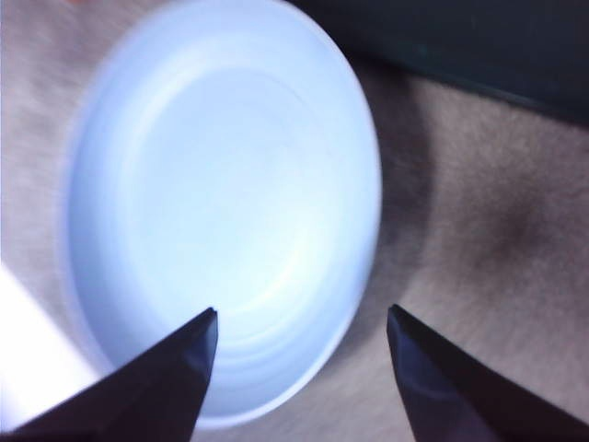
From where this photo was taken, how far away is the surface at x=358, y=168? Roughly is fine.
about 18 centimetres

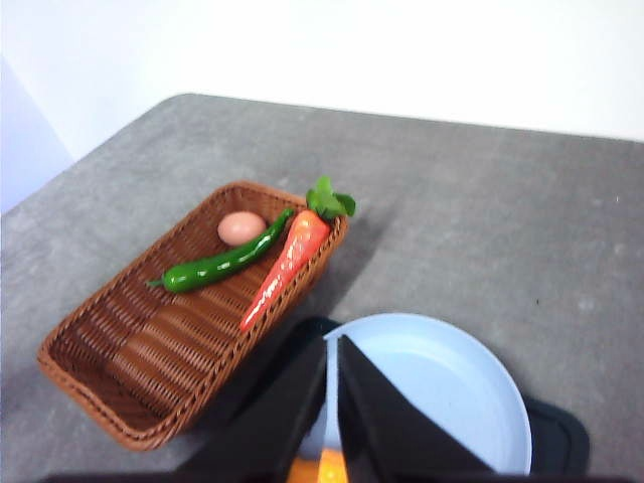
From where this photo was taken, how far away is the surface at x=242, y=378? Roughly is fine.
about 44 centimetres

